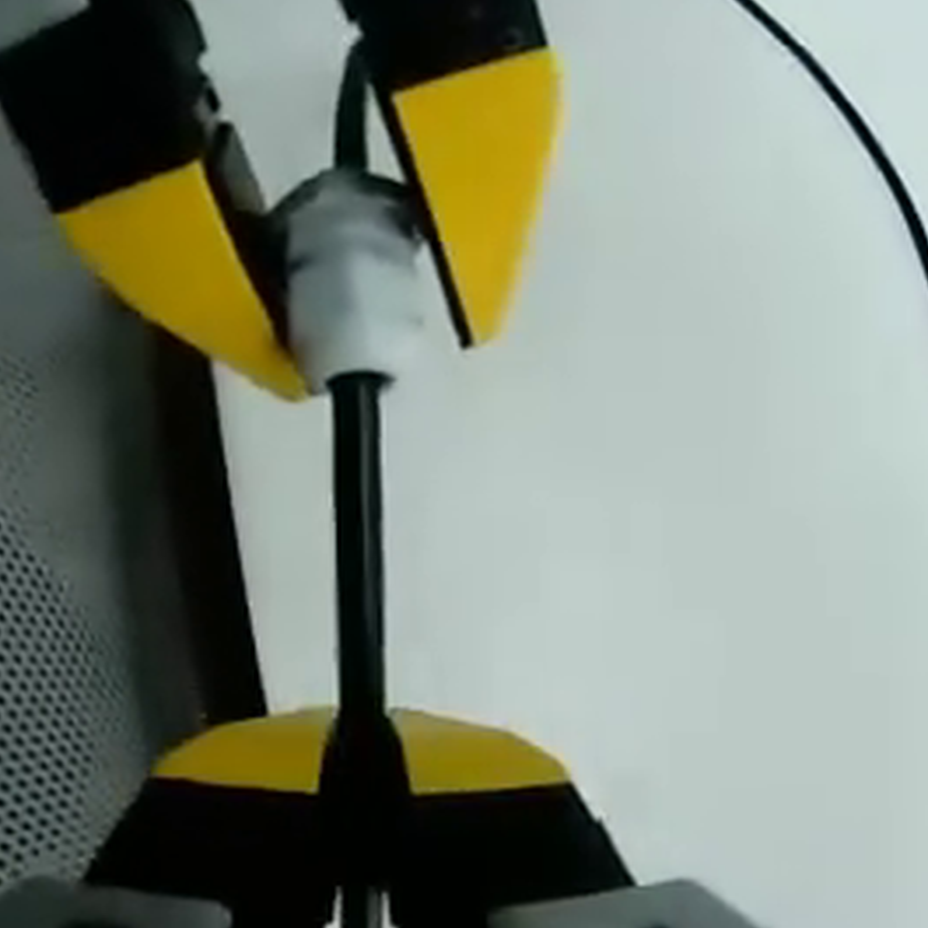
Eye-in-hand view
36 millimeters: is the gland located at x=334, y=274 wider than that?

no

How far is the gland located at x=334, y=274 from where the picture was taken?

about 96 millimeters

